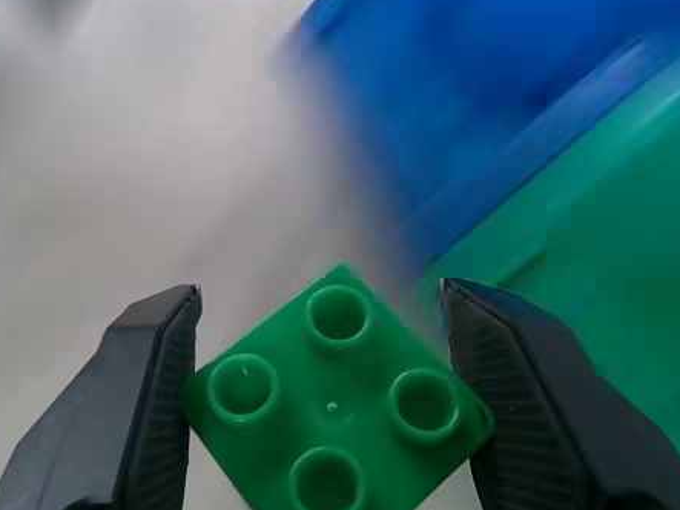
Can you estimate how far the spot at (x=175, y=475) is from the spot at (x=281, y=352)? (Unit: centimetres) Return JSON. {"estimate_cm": 2.1}
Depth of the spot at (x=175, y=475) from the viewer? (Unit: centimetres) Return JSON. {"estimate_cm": 7.7}
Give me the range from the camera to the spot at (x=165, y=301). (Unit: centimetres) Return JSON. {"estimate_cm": 8.9}
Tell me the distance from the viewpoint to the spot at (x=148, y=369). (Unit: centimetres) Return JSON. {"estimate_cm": 7.2}
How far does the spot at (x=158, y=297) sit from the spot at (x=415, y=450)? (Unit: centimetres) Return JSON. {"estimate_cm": 4.4}
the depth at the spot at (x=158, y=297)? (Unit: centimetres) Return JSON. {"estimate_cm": 9.2}
